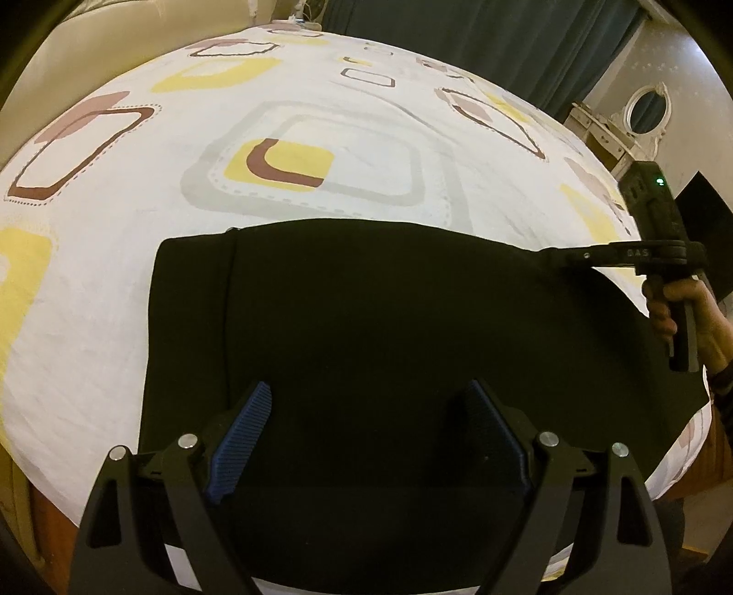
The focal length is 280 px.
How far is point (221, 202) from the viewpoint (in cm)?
16.4

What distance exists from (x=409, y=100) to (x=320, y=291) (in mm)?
421

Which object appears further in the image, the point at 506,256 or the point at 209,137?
the point at 209,137

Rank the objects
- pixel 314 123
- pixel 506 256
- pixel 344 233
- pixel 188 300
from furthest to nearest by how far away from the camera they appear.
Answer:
pixel 314 123 → pixel 506 256 → pixel 344 233 → pixel 188 300

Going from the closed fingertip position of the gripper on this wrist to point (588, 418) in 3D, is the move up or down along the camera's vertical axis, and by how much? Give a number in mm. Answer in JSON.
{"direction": "down", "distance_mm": 37}

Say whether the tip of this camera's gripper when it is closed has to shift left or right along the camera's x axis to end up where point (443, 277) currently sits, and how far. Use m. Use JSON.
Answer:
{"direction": "right", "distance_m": 0.038}

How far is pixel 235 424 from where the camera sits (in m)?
0.075

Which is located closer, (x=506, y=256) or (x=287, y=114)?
(x=506, y=256)

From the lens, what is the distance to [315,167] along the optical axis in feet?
0.674

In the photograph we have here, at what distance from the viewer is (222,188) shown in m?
0.171

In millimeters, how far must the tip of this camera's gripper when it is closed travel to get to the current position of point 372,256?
59

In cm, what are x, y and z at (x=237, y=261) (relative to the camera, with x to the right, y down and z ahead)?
(-6.0, -2.1, 11.6)

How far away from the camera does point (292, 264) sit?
12.1 cm

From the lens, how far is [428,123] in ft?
1.051

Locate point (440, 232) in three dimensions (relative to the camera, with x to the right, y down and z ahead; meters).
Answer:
(0.041, -0.043, 0.154)

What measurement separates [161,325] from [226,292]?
3.6cm

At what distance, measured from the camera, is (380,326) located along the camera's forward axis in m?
0.119

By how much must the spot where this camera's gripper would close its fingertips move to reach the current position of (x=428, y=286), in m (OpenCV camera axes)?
(0.029, -0.045, 0.004)

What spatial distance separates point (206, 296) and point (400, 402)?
9.5 cm

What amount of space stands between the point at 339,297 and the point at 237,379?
0.055m

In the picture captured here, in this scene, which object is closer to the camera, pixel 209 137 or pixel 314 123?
pixel 209 137

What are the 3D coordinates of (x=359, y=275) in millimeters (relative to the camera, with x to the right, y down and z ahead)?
(-5, -14, 127)

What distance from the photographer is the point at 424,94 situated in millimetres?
419

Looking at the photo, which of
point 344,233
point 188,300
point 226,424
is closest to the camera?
point 226,424

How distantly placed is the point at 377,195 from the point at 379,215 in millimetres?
24

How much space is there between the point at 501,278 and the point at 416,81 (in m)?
0.593

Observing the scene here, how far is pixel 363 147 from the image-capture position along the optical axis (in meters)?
0.238
